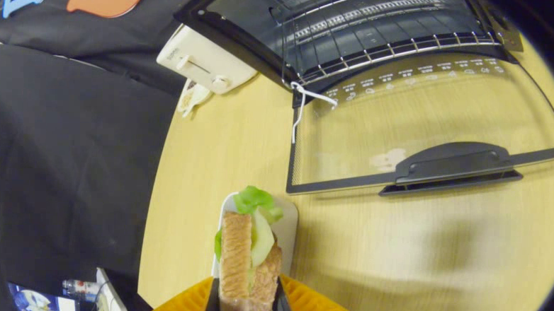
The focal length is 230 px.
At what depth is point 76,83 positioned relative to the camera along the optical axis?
57.8 centimetres

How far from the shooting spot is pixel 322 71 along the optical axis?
0.224 m

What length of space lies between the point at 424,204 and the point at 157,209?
0.448 m

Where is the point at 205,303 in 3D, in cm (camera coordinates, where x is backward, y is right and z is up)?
(-8.8, -3.3, -8.3)

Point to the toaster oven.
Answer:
(359,8)

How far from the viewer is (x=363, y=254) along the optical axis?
0.151 meters

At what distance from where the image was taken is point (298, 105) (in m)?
0.231

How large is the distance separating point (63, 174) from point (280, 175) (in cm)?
81.4

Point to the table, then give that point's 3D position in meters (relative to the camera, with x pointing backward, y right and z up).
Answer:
[423,263], at (-0.120, 0.105, -0.077)

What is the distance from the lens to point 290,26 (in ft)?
0.878

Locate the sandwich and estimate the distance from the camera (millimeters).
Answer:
[247, 276], 102 millimeters

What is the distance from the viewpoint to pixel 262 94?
0.319m

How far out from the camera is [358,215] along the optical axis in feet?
0.555

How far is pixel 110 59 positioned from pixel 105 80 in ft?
0.330

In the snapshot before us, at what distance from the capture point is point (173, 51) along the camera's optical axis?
284 millimetres

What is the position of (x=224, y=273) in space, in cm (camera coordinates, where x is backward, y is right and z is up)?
(-10.1, -2.5, -6.8)

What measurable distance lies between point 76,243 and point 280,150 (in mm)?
879

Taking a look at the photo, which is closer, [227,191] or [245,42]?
[245,42]

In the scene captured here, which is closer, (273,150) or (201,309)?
(201,309)

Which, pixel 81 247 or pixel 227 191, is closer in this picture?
pixel 227 191
